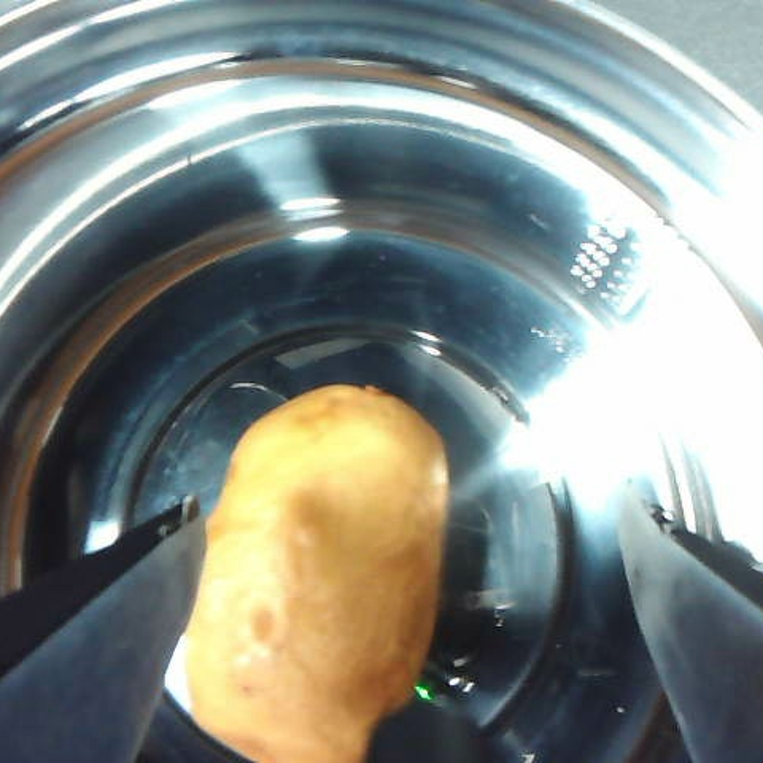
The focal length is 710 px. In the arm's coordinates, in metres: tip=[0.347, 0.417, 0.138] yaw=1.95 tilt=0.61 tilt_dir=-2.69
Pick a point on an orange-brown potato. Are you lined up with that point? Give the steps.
Orange-brown potato: pixel (317, 574)
Spot straight below the gripper: (418, 521)
Gap right in the image ≈ -0.021 m
Gap up in the image ≈ -0.011 m
Image right, in the arm's axes = (cos(yaw), sin(yaw)) = (cos(1.95), sin(1.95)) = (-0.370, 0.929)
Image up, in the arm's axes = (-sin(yaw), cos(yaw)) = (-0.929, -0.370)
Move = gap right × image right + gap up × image up = -0.021 × (-0.370, 0.929) + (-0.011) × (-0.929, -0.370) = (0.018, -0.015) m
New position = tip + move = (0.347, 0.417) + (0.018, -0.015) = (0.365, 0.402) m
Distance to move = √(0.018² + (-0.015)²) = 0.023 m
Lined up (within 0.02 m)? 0.023 ≥ 0.02, so no
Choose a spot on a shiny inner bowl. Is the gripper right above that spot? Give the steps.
Shiny inner bowl: pixel (374, 191)
Spot straight below the gripper: (418, 521)
Gap right in the image ≈ -0.014 m
Gap up in the image ≈ 0.086 m
Image right, in the arm's axes = (cos(yaw), sin(yaw)) = (cos(1.95), sin(1.95)) = (-0.370, 0.929)
Image up, in the arm's axes = (-sin(yaw), cos(yaw)) = (-0.929, -0.370)
Move = gap right × image right + gap up × image up = -0.014 × (-0.370, 0.929) + 0.086 × (-0.929, -0.370) = (-0.075, -0.045) m
New position = tip + move = (0.347, 0.417) + (-0.075, -0.045) = (0.272, 0.372) m
Distance to move = √((-0.075)² + (-0.045)²) = 0.087 m
Lined up (within 0.02 m)? 0.087 ≥ 0.02, so no
